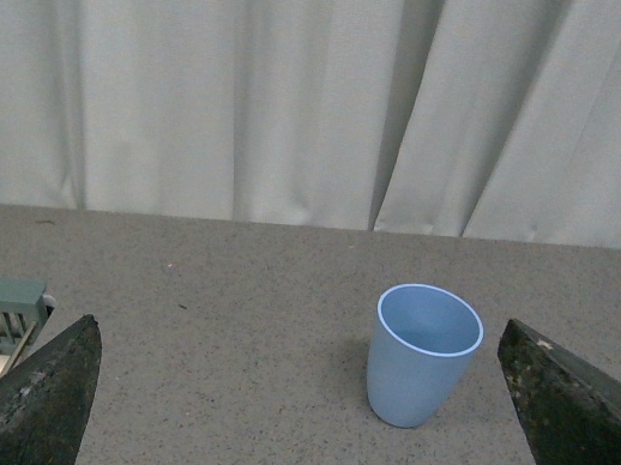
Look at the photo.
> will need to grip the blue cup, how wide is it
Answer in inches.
2.8 in.
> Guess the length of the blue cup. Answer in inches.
4.6 in.
